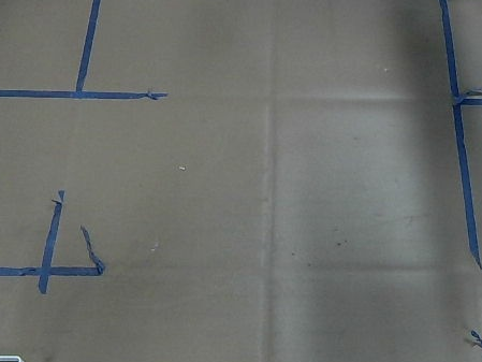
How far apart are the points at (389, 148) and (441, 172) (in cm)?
7.2
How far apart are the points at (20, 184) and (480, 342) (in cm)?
56.7
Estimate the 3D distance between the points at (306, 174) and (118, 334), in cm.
28.4
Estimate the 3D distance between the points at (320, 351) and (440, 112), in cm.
35.4
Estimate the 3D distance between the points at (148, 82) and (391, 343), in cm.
45.8
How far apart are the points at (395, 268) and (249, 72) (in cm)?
32.8
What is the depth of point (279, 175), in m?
0.92
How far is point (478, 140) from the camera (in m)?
0.95
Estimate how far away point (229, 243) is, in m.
0.87
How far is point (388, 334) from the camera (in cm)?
82.7
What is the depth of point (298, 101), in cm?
96.7
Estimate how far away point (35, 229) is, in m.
0.87
